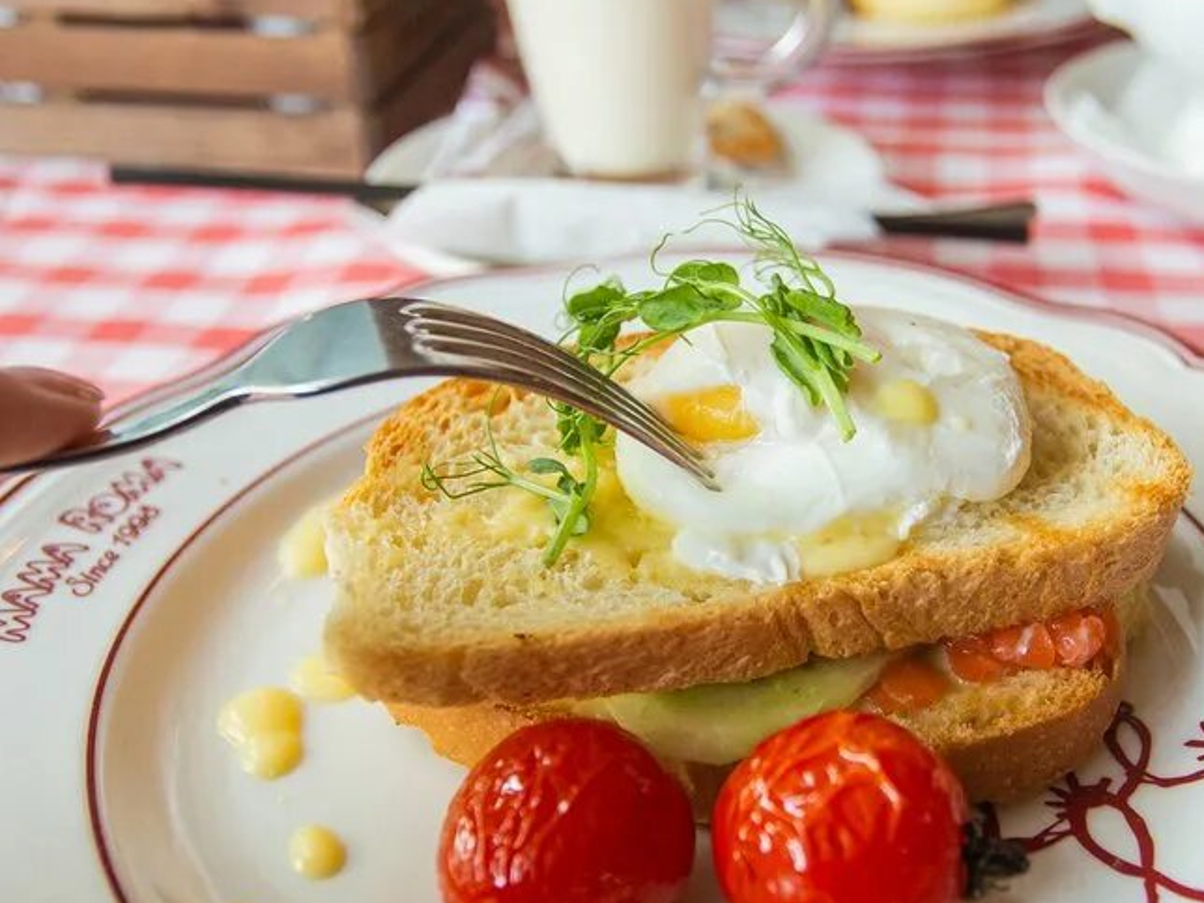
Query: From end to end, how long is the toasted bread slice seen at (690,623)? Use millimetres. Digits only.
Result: 141
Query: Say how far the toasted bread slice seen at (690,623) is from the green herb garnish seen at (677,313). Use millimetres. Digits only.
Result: 57
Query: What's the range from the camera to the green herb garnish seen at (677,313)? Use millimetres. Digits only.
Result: 303
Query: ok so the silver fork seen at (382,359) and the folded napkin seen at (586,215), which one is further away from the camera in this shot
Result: folded napkin
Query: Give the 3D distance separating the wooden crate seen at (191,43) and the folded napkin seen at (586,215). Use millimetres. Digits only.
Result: 145
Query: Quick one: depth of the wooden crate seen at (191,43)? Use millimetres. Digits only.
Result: 483
